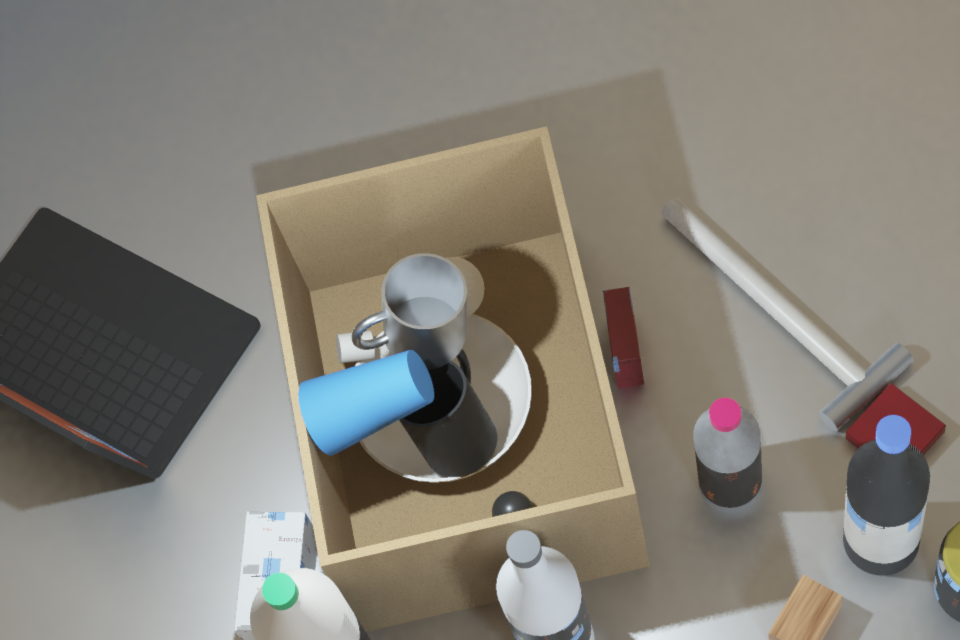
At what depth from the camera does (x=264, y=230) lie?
217.7 centimetres

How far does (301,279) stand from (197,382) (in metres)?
0.16

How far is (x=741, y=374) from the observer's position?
7.493 feet

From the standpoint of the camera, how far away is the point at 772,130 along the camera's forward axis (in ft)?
7.86

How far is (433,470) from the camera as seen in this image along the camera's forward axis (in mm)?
2263

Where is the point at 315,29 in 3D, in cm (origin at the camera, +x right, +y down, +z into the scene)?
(-19.1, -33.6, 252.8)

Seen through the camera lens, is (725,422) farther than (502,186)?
No

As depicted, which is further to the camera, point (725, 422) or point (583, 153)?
point (583, 153)

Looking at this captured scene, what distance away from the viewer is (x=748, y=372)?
2284mm

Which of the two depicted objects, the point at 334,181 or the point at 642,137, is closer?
the point at 334,181

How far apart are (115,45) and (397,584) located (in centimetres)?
80.7

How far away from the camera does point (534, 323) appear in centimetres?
233.5

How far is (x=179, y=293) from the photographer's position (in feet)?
7.86

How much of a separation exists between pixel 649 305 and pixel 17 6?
856 millimetres

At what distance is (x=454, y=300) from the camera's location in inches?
85.57

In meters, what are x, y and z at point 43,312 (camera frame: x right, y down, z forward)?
(-0.481, -0.008, 2.408)

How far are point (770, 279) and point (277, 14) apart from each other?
666mm
